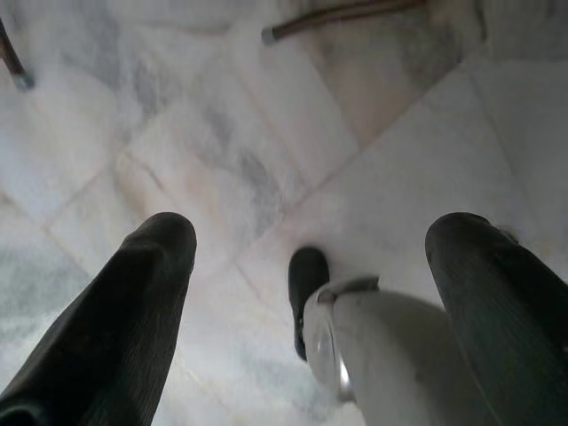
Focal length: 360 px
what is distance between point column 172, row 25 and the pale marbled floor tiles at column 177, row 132 Just about 7.1 in.
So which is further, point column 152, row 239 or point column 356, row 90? It's point column 356, row 90.
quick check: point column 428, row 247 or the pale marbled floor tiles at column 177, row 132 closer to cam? Point column 428, row 247, I think.
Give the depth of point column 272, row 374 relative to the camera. 24.6 in from the camera.
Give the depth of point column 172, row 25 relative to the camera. About 24.0 in from the camera.
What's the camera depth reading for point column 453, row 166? About 24.1 in from the camera.
